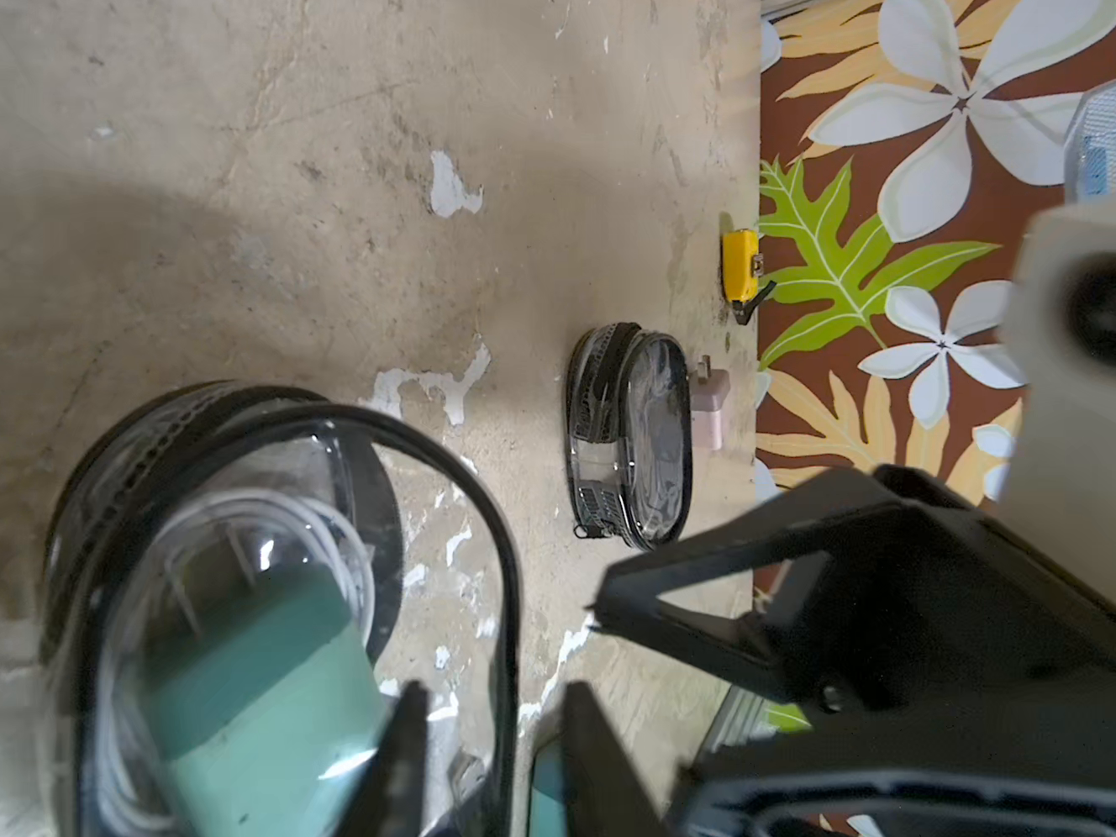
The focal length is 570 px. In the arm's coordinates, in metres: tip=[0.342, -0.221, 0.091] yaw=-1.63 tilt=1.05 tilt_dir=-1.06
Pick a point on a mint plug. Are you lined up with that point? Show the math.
Mint plug: at (260, 686)
Where the gripper would land if it went straight down: (329, 655)
Offset right in the image ~ -0.015 m
Offset up in the image ~ -0.001 m
Image right, in the arm's axes = (cos(yaw), sin(yaw)) = (cos(-1.63), sin(-1.63)) = (-0.059, -0.998)
Image up, in the arm's axes = (-sin(yaw), cos(yaw)) = (0.998, -0.059)
Move = offset right * image right + offset up * image up = -0.015 * (-0.059, -0.998) + (-0.001) * (0.998, -0.059) = (0.000, 0.015) m
Target = tip + move = (0.342, -0.221) + (0.000, 0.015) = (0.342, -0.206) m
Distance to move = sqrt(0.000**2 + 0.015**2) = 0.015 m
Lined up (within 0.02 m)? 0.015 < 0.02, so yes
